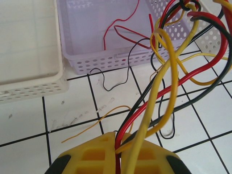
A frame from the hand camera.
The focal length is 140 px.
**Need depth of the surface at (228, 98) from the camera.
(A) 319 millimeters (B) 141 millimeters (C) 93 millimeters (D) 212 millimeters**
(A)

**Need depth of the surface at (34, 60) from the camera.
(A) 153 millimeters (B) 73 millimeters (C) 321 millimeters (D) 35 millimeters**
(C)

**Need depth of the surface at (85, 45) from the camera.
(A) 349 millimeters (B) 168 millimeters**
(A)

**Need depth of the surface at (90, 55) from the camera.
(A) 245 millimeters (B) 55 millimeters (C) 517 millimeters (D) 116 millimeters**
(A)

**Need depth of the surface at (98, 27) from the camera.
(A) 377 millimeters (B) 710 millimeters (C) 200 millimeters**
(A)

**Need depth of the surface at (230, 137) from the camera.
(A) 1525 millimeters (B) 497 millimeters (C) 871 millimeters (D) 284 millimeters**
(D)

